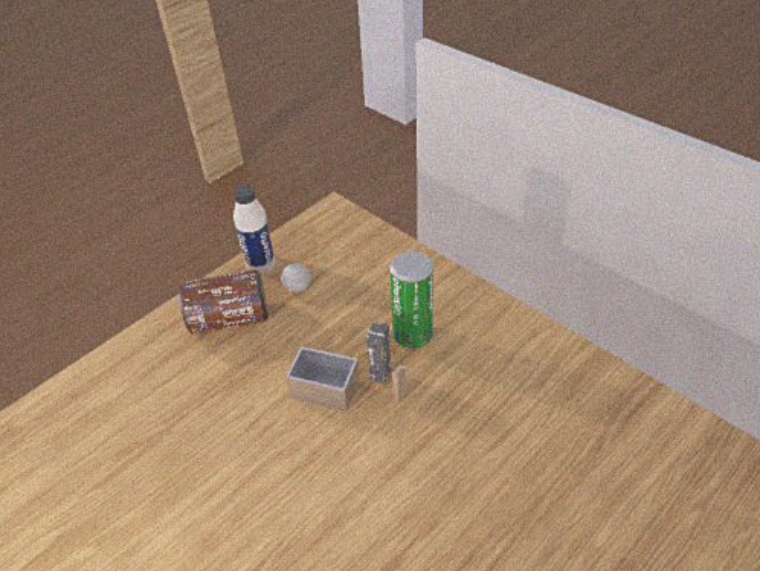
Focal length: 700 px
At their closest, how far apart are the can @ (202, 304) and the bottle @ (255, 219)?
4.6 cm
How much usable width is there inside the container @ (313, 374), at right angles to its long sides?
4.5 cm
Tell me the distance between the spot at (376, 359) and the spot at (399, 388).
4.5 cm
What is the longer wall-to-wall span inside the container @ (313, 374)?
7.1 cm
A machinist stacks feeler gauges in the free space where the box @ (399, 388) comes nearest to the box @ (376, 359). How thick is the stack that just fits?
2.4 cm
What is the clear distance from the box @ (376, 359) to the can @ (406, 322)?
3.7 cm
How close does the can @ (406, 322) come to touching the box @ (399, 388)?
6.9 cm
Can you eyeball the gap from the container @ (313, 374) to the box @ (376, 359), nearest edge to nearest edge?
1.3 cm
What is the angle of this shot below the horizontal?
45°
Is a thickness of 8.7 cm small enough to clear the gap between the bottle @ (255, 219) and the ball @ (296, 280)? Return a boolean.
False
